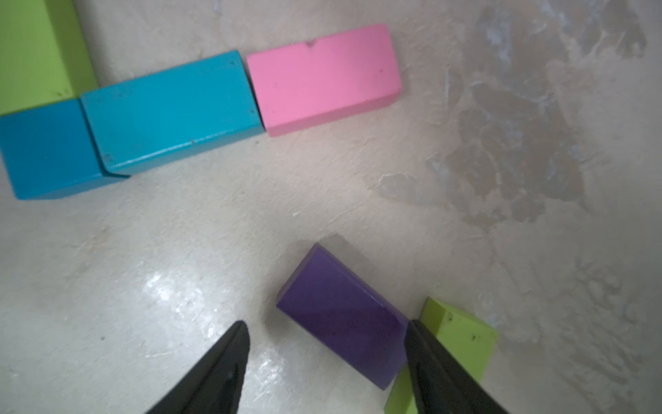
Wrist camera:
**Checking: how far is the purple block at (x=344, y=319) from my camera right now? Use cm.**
Roughly 10.0 cm.

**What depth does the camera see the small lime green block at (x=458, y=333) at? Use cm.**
Roughly 10.6 cm.

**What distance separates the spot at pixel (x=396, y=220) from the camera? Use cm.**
Roughly 11.7 cm.

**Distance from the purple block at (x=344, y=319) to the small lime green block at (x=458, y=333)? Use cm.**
Roughly 5.4 cm.

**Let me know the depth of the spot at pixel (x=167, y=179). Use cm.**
Roughly 10.4 cm.

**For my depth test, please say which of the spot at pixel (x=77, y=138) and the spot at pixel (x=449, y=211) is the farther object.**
The spot at pixel (x=449, y=211).

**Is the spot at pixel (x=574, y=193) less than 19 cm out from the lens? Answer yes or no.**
Yes.

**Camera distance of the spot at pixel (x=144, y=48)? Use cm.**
Roughly 10.1 cm.

